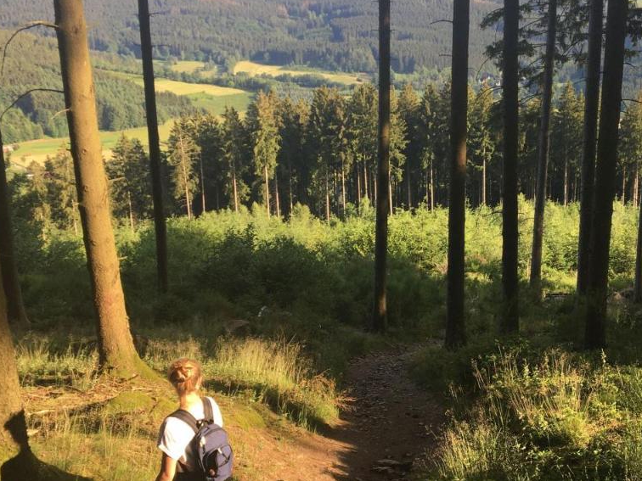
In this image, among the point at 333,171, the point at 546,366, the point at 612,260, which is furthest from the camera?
the point at 333,171

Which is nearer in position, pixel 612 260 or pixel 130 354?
pixel 130 354

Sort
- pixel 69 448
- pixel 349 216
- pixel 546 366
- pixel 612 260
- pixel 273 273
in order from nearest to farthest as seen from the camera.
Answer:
1. pixel 69 448
2. pixel 546 366
3. pixel 273 273
4. pixel 612 260
5. pixel 349 216

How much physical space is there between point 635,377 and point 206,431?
5575 millimetres

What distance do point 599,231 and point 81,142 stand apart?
792cm

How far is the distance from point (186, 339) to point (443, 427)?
635cm

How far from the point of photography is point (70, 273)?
18.2 metres

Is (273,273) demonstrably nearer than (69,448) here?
No

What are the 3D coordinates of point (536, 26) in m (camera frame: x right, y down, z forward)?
(7.05, -6.98, 17.89)

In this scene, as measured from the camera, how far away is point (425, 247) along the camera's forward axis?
970 inches

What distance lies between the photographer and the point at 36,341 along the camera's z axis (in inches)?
440

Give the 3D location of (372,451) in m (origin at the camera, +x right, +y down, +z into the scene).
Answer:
(0.76, 3.12, 7.99)

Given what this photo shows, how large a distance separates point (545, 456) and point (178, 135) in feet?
183

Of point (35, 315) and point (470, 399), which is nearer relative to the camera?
point (470, 399)

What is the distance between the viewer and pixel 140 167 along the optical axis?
197 feet

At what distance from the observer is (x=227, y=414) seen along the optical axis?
7.42 m

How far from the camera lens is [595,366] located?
8.03 metres

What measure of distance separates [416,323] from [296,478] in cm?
1019

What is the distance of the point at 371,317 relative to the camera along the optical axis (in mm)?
15768

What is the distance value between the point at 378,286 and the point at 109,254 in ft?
28.9

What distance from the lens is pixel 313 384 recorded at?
392 inches

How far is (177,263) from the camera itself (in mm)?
21133

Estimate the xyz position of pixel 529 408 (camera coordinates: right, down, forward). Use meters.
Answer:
(2.48, 2.00, 6.27)
